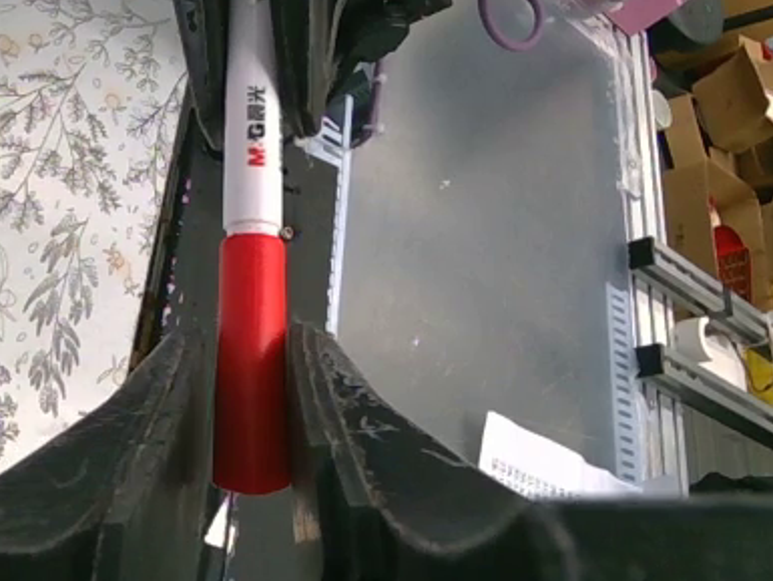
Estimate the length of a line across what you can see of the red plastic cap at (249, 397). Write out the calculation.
True size ~ 4.0 cm
Edges: (246, 235), (252, 493)
Size in the image = sqrt((252 - 246)**2 + (493 - 235)**2) = 258 px
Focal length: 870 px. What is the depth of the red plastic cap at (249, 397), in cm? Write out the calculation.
Depth = focal length * true size / size in the image = 870 * 4.0 / 258 = 13.5 cm
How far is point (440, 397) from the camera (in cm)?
61.3
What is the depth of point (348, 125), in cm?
62.8
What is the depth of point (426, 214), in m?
0.661
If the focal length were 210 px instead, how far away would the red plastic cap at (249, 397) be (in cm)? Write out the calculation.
Depth = focal length * true size / size in the image = 210 * 4.0 / 258 = 3.3 cm
